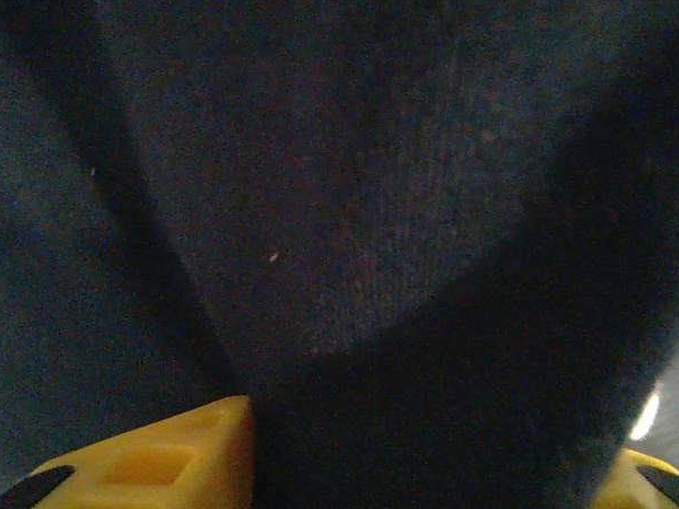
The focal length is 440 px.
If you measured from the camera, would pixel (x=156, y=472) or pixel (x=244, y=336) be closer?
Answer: pixel (x=156, y=472)
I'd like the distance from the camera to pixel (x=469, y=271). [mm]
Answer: 82 mm
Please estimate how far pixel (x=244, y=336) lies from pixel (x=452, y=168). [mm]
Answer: 59 mm
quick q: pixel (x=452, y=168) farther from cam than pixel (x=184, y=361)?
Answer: no
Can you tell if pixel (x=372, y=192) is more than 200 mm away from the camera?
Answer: no
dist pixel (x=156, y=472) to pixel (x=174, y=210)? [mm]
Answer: 54 mm
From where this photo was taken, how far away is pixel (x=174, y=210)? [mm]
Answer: 101 mm
